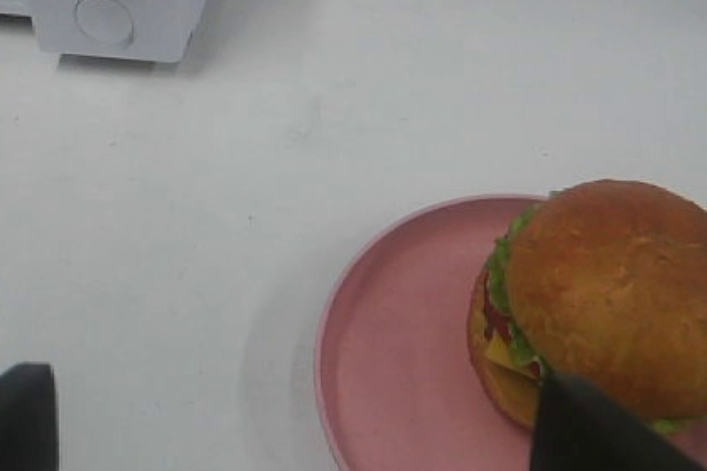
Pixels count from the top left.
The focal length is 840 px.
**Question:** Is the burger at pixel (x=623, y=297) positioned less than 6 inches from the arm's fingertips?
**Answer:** no

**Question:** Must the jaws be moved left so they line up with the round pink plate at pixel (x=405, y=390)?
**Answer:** no

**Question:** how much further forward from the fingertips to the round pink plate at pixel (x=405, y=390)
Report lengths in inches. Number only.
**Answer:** 9.4

